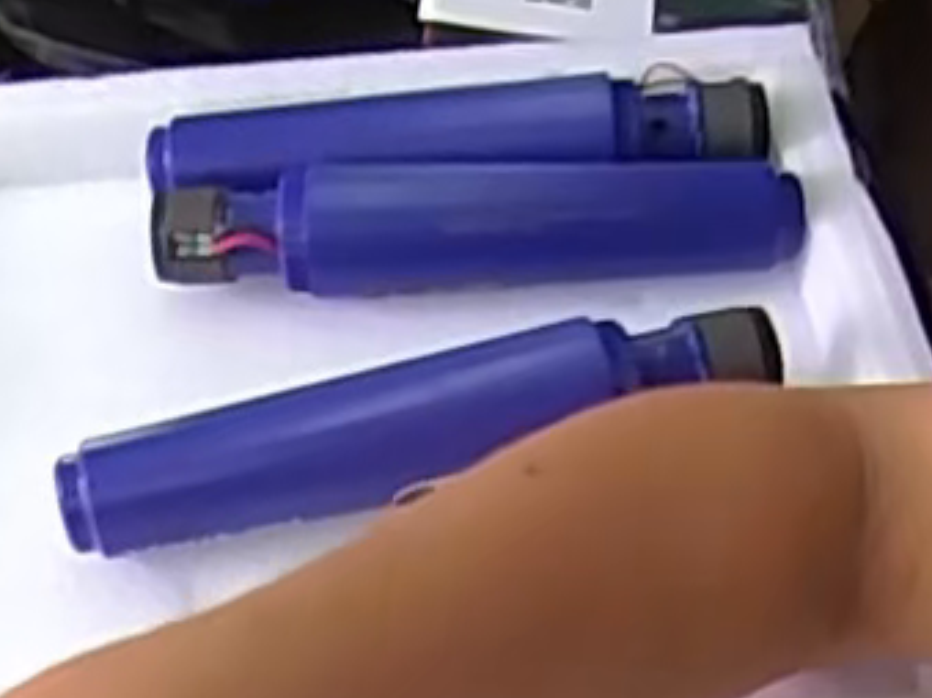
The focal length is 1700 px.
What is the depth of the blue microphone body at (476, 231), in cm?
50.3
